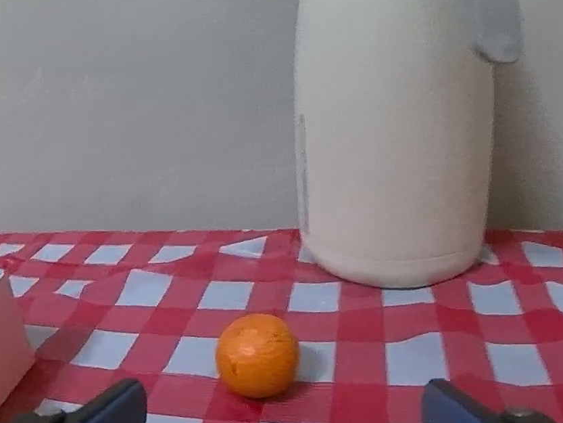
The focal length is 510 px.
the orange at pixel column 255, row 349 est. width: 0.037 metres
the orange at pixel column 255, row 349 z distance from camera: 0.214 metres
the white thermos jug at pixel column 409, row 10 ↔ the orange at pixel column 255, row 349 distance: 0.187 metres
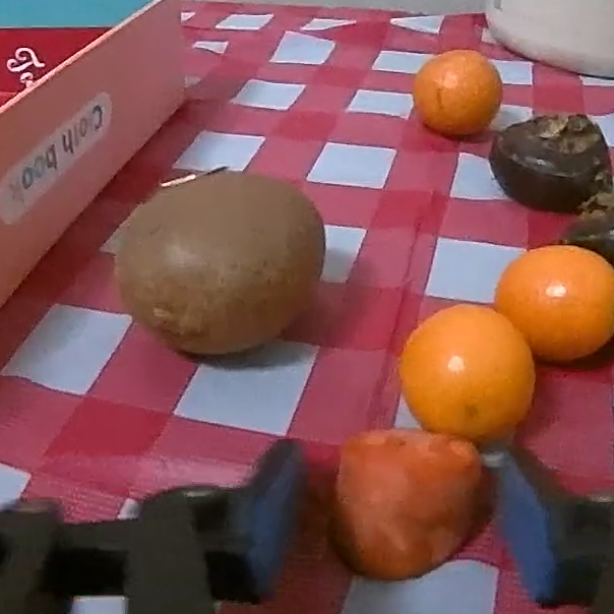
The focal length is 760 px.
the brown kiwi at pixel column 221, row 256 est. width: 0.054 metres
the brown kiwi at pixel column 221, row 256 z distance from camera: 0.180 metres
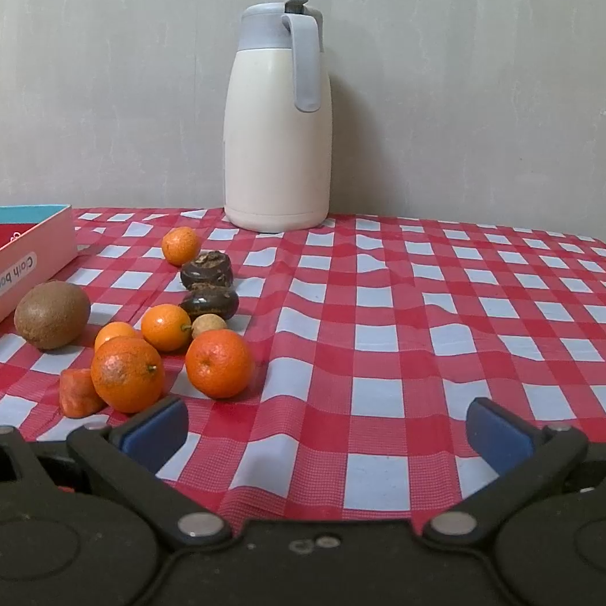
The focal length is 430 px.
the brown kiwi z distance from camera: 0.243 metres
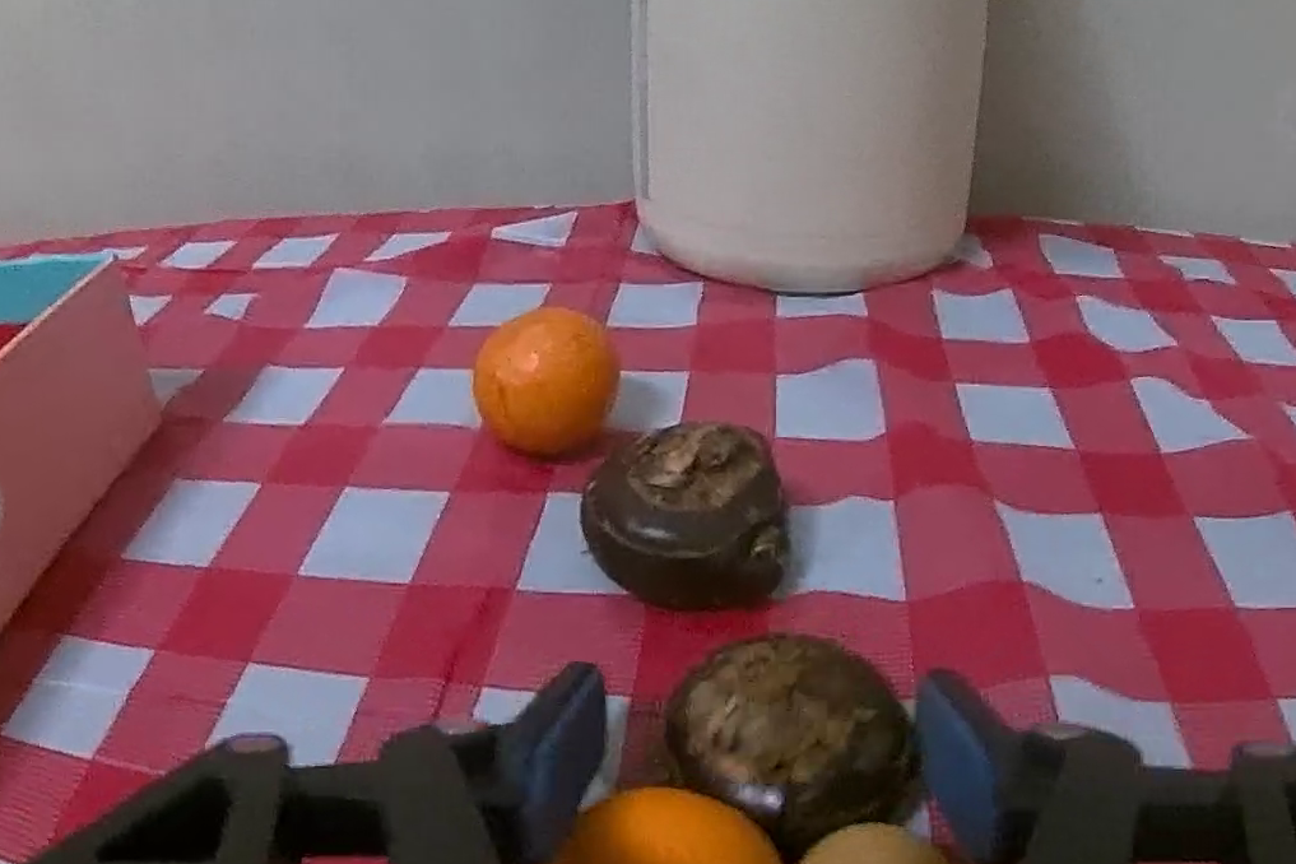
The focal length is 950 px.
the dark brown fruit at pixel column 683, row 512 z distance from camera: 0.191 metres
